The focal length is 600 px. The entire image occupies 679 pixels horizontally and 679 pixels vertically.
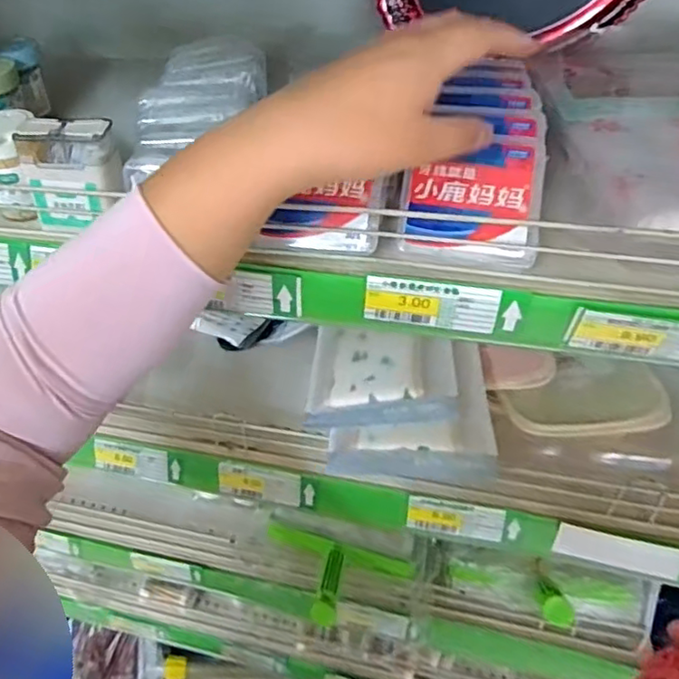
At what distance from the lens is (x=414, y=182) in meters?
0.40

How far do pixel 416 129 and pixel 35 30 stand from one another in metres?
0.59

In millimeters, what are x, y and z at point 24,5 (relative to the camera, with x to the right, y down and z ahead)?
(-378, -402, 616)

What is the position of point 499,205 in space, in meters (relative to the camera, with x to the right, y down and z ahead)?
(0.097, -0.087, 0.396)

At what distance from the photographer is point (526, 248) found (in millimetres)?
395

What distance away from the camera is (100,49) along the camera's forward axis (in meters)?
0.70

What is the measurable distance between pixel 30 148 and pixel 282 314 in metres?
0.21

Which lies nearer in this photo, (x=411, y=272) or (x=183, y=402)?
(x=411, y=272)

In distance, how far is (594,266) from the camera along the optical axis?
1.383 ft

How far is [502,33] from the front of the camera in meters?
0.31

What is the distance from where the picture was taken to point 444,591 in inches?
29.38

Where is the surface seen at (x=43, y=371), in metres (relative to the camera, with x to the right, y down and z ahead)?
(-0.151, 0.017, 0.292)

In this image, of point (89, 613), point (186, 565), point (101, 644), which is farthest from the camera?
point (101, 644)

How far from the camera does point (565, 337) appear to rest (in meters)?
0.41

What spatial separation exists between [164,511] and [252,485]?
0.28 m

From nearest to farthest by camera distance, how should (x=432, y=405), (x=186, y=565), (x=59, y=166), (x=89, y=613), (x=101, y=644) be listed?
1. (x=59, y=166)
2. (x=432, y=405)
3. (x=186, y=565)
4. (x=89, y=613)
5. (x=101, y=644)

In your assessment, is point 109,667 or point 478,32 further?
point 109,667

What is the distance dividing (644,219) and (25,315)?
0.37 meters

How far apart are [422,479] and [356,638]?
1.679 ft

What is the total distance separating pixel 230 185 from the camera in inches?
11.39

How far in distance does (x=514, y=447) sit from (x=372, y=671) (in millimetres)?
504

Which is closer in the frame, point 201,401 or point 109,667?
point 201,401

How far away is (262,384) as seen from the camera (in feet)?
2.28
